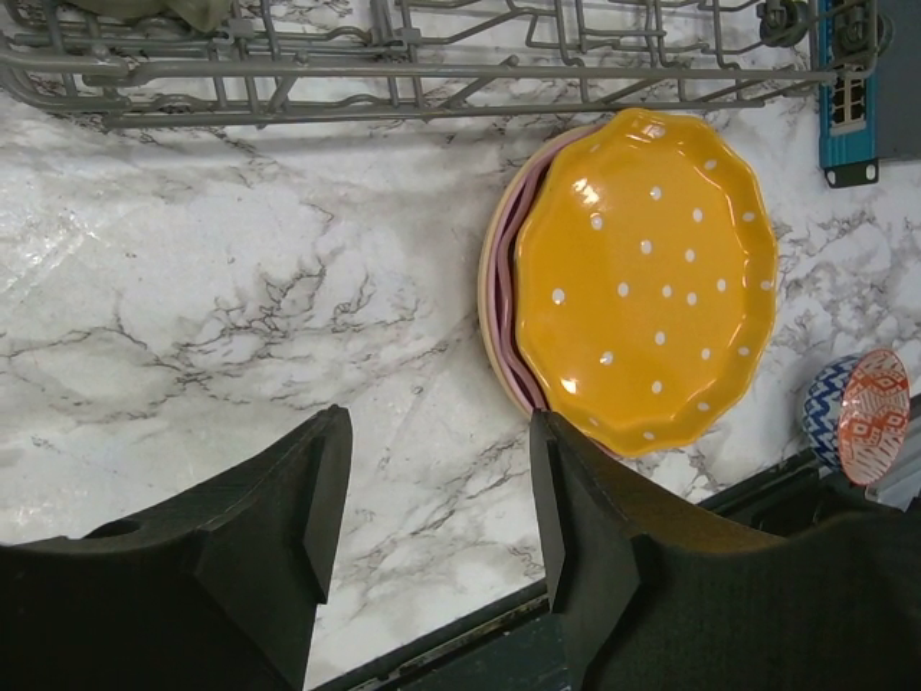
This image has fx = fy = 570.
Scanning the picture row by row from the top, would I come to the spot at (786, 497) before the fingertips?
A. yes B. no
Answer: B
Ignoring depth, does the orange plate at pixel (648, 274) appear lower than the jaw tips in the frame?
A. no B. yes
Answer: A
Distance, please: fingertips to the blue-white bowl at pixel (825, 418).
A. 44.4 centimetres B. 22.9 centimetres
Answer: A
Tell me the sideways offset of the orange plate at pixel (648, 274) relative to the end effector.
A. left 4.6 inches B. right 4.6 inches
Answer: B
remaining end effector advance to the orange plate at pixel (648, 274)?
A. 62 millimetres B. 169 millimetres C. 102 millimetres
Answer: B
